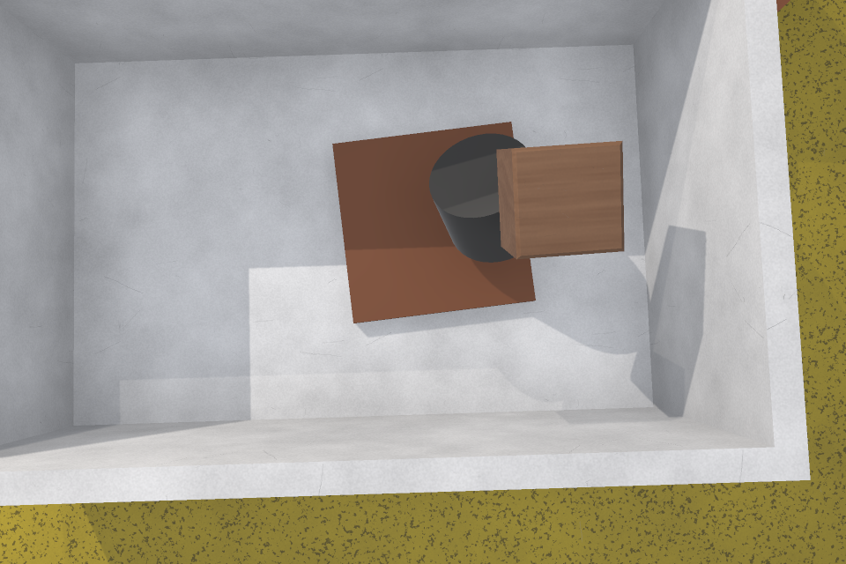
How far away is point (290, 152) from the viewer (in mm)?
345

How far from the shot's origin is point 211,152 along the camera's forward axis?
34.5 centimetres

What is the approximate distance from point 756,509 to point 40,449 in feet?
1.035

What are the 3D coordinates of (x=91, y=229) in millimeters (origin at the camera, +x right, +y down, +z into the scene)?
(-163, -26, 343)

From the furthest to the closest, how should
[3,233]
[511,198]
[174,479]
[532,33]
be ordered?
[532,33], [3,233], [511,198], [174,479]

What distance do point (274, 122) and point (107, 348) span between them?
13.7 cm

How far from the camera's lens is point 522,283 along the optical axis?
33.2 cm

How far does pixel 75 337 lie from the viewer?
0.339m

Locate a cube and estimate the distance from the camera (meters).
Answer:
(561, 199), 0.243 meters

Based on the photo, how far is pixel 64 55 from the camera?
33.9 centimetres

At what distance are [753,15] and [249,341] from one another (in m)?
0.250

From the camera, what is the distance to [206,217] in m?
0.343

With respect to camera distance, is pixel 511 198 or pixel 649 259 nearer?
pixel 511 198

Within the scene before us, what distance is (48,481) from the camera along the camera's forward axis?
0.219m

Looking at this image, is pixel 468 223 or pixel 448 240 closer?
pixel 468 223

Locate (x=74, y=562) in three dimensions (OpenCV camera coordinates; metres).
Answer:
(-0.167, 0.134, 0.334)

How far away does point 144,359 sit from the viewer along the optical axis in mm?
338

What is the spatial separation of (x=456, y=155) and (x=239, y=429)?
152 millimetres
